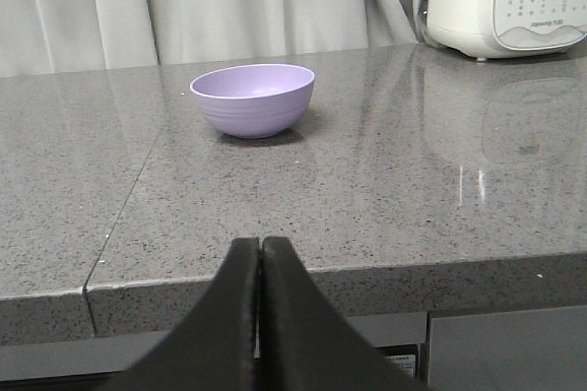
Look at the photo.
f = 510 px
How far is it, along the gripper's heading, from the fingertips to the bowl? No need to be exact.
approx. 36 cm
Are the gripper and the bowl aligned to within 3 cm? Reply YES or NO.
NO
